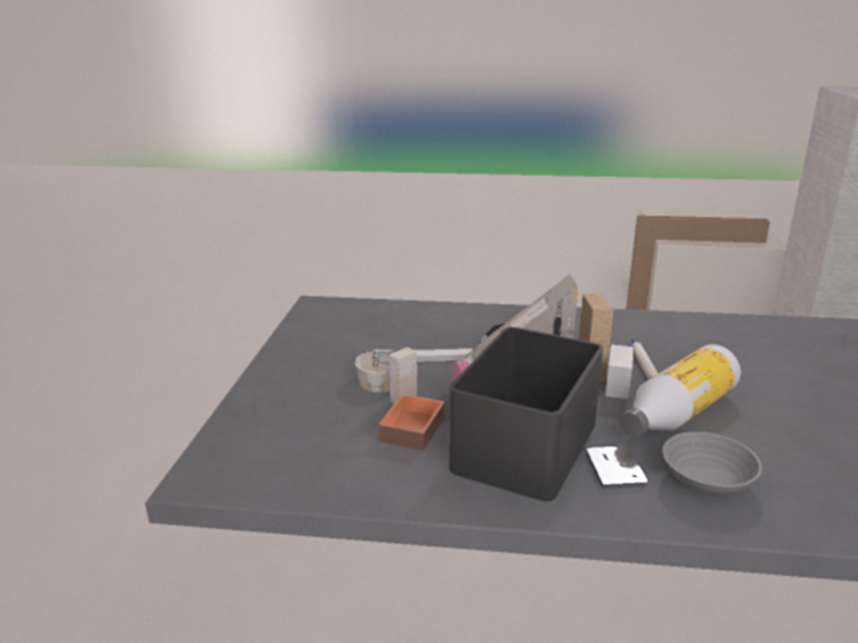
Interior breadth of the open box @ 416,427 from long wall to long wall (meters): 0.049 metres
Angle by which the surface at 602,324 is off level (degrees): 90°
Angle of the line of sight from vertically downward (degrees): 65°
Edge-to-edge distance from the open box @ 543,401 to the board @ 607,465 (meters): 0.006 metres
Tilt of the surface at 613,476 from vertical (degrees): 88°
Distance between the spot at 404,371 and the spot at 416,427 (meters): 0.076 metres
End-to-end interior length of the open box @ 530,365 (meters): 0.165 metres
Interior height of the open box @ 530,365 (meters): 0.099 metres
